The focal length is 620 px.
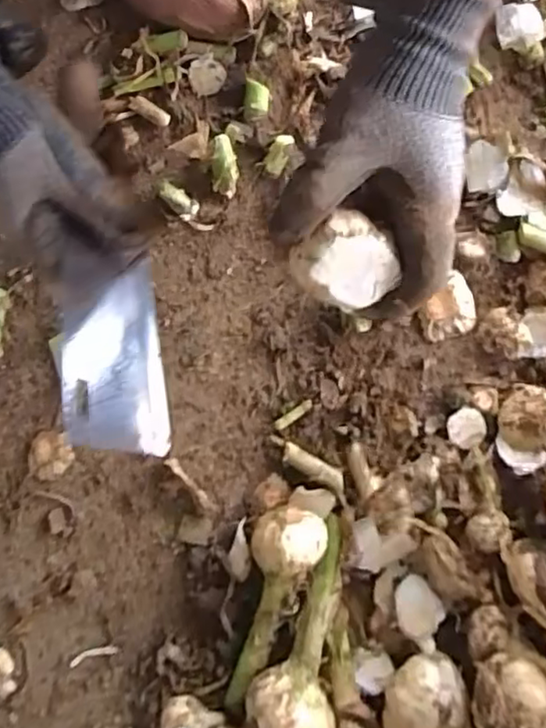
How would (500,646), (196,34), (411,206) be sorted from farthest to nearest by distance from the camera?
(500,646)
(196,34)
(411,206)

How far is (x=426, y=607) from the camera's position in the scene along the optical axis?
20.18 inches

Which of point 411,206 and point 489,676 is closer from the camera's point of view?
point 411,206

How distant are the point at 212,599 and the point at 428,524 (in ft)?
0.535

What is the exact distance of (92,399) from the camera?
30.1 cm

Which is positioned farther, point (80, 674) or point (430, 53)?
point (80, 674)

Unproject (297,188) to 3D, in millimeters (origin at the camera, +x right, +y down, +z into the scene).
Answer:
(11, -82, 274)

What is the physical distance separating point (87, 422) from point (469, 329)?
12.55 inches

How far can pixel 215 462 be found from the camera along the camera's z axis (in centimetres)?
51.3

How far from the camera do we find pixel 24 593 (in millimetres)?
513

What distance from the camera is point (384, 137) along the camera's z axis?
26.2 centimetres

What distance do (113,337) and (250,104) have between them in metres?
0.242

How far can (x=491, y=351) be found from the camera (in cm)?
50.2

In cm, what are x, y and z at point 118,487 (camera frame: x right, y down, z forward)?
(-12.1, 8.2, 51.0)

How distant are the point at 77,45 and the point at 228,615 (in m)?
0.449

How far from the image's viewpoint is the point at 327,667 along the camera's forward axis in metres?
0.508

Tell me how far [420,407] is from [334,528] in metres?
0.107

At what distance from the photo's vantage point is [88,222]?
312 millimetres

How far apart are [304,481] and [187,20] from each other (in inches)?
14.44

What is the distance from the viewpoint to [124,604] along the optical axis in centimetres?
52.3

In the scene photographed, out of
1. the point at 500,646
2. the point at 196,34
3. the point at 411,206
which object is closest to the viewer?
the point at 411,206

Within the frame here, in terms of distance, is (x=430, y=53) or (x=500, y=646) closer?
(x=430, y=53)

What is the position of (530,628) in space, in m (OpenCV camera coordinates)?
(0.163, 0.155, 0.493)
